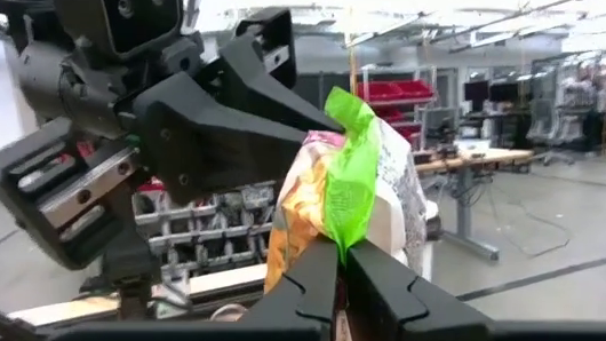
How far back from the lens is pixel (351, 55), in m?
5.105 m or so.
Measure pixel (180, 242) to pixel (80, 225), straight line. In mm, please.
They're about 2227 mm apart.
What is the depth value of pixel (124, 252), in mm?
Roughly 583 mm.
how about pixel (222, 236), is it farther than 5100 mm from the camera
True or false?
False
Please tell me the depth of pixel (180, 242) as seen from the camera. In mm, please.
Around 2253 mm.
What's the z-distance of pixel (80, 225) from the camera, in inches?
6.5 in or so.
